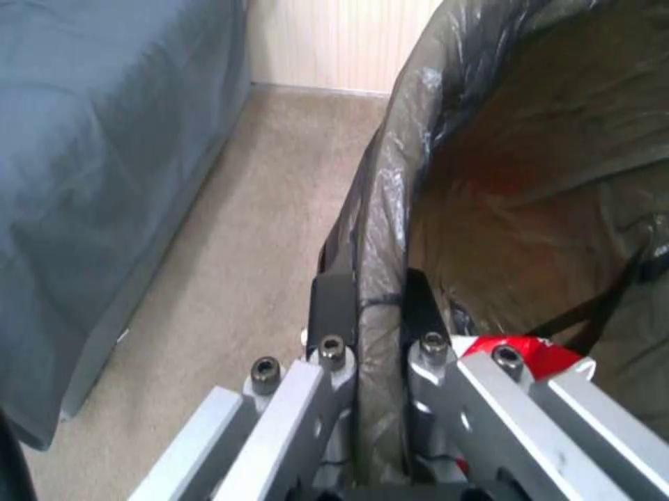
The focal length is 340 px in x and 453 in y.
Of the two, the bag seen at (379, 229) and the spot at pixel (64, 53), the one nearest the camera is the bag seen at (379, 229).
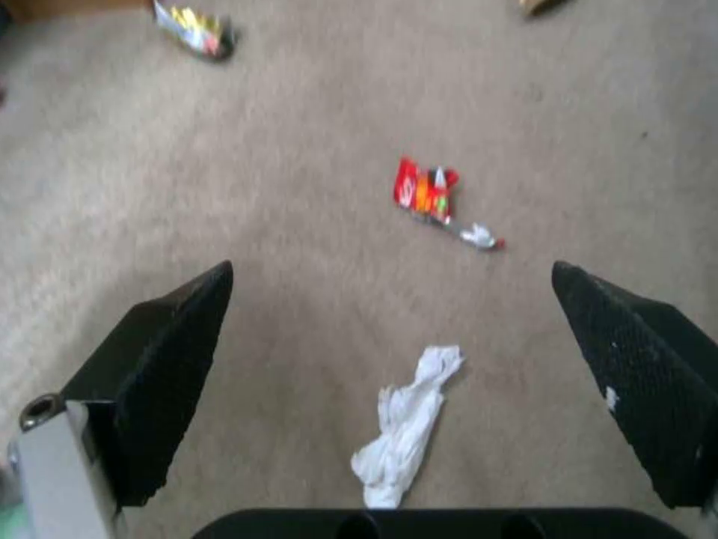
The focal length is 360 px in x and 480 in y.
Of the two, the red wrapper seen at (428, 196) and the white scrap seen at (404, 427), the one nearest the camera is the white scrap.
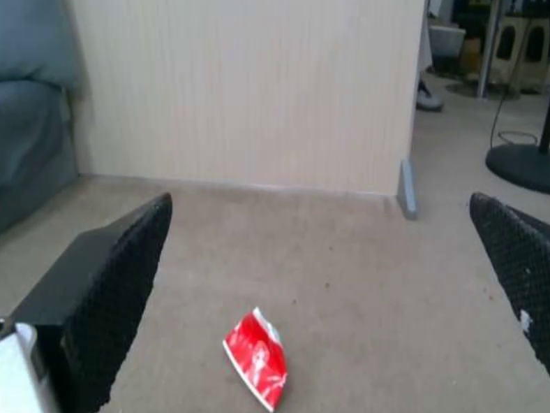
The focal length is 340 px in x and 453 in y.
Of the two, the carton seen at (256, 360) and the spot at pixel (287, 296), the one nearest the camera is the carton seen at (256, 360).
